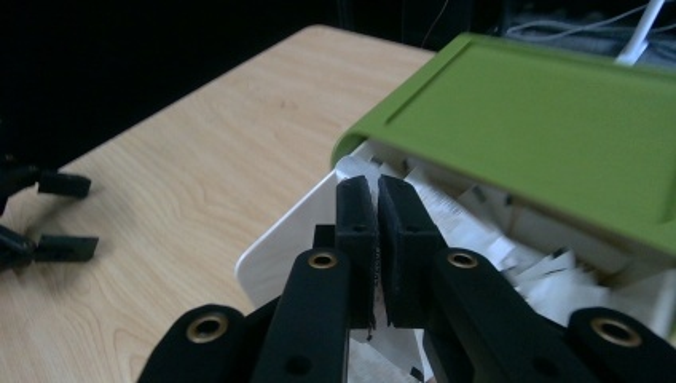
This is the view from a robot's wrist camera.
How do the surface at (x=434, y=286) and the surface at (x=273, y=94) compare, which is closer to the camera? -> the surface at (x=434, y=286)
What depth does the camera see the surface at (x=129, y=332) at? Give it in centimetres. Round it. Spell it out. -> twenty-six centimetres
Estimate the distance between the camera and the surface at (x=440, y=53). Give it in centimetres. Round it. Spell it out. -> twenty-two centimetres
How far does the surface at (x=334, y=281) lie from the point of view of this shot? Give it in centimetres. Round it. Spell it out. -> seven centimetres
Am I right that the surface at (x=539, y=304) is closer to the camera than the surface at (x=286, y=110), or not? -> yes
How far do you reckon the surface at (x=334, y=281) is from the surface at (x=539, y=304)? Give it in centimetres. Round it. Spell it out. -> thirteen centimetres
